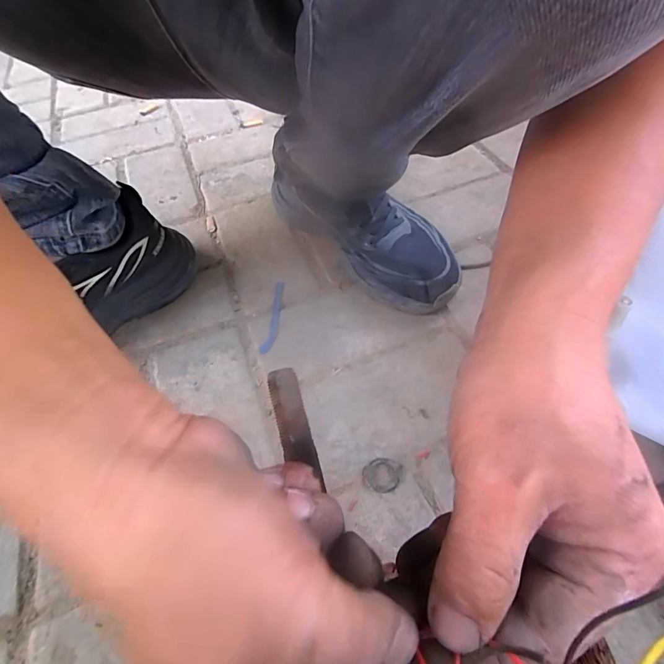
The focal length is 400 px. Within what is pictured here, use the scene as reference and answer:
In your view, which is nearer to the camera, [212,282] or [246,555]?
[246,555]

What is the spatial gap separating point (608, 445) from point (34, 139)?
415 millimetres

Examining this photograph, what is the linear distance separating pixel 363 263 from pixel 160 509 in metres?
0.347

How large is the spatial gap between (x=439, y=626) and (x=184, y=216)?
539 millimetres

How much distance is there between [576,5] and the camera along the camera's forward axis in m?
0.116

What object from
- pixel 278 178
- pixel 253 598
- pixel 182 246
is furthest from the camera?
pixel 182 246

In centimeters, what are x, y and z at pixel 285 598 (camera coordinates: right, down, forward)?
(-1.1, 6.5, 9.8)

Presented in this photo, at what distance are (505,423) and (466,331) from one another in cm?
29.2

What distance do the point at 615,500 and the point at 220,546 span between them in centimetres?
10.9

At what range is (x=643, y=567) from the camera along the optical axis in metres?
0.112

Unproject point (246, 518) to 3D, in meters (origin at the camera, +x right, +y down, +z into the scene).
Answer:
(-0.022, 0.048, 0.104)

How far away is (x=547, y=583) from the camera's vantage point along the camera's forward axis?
12.3 cm

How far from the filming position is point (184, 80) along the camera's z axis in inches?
14.13

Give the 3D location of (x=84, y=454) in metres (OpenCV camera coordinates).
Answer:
(-0.063, 0.031, 0.102)

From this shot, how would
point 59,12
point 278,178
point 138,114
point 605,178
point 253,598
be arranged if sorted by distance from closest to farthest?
point 253,598 → point 605,178 → point 59,12 → point 278,178 → point 138,114

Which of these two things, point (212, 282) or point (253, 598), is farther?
point (212, 282)

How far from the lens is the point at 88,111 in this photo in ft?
2.438

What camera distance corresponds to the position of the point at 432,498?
310 mm

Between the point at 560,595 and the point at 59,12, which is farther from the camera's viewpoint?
the point at 59,12

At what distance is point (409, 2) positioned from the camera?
0.133m

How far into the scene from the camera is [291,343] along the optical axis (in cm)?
40.5

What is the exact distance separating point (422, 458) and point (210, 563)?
258mm

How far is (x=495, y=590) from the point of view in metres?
0.117
